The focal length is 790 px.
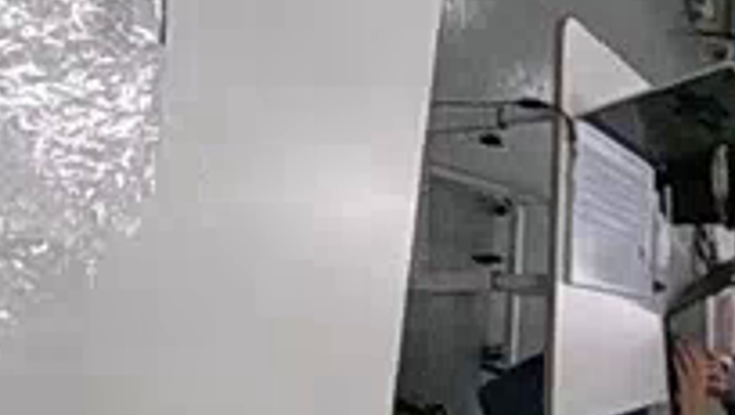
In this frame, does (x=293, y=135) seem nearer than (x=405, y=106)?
Yes

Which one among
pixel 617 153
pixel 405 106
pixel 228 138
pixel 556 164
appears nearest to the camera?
pixel 228 138

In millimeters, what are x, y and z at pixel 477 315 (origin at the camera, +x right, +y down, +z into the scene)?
(327, 318, 2278)

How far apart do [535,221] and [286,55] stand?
205.0 cm

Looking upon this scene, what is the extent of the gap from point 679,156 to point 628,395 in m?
0.428

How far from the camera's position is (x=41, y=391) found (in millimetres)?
361

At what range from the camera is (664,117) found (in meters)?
1.130

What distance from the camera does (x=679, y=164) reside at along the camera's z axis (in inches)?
55.80

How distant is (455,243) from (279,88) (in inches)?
64.79

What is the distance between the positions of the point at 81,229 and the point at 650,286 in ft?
3.866

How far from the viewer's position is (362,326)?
53.8cm

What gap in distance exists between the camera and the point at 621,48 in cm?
324.0

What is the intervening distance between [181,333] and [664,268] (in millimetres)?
1205

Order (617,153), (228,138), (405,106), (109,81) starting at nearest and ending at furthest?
(109,81) → (228,138) → (405,106) → (617,153)

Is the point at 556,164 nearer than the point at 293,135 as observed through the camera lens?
No

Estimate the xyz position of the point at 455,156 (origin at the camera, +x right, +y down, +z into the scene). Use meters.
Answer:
(0.247, -0.138, 2.144)

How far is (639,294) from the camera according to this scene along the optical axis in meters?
1.299

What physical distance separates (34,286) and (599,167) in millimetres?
957

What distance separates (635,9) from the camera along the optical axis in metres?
3.377

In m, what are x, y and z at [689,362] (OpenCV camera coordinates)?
(0.640, 0.309, 1.467)

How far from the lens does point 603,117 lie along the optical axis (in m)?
1.105

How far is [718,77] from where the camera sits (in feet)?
3.302

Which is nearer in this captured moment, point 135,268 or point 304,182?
point 135,268
